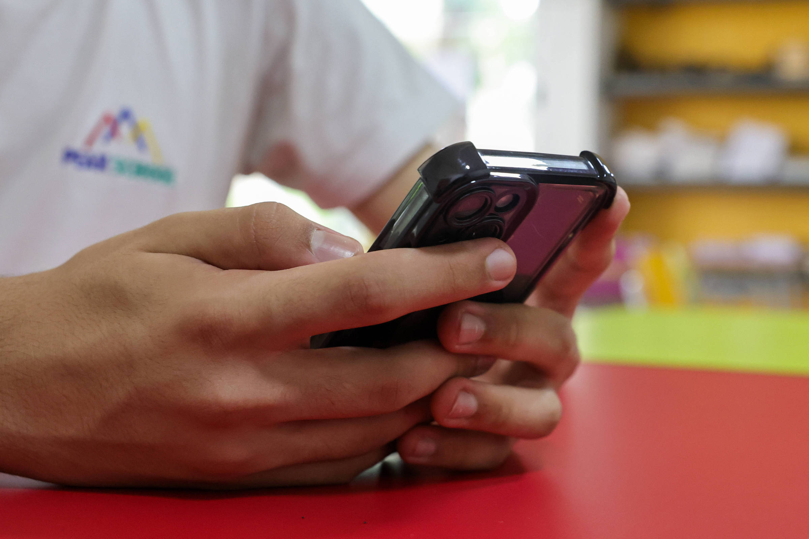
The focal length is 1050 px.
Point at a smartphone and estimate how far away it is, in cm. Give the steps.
Position in the image: (489, 210)
Edges: (310, 343), (599, 157)
Size in the image = √((599 − 310)² + (343 − 157)²) = 344 px
True size ≈ 13.0 cm
Distance = focal length × true size / size in the image = 1050 × 13.0 / 344 = 39.7 cm
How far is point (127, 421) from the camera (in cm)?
39.8
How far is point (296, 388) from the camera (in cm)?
39.3
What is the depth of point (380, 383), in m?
0.401
